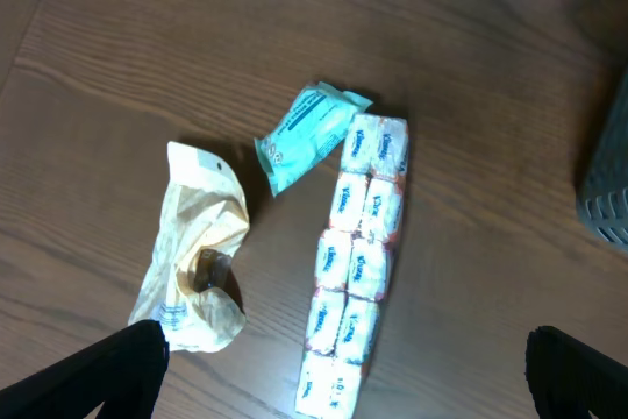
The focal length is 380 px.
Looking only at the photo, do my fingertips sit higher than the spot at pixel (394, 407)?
Yes
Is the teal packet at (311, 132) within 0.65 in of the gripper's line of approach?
No
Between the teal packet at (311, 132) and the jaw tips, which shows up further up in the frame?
The teal packet at (311, 132)
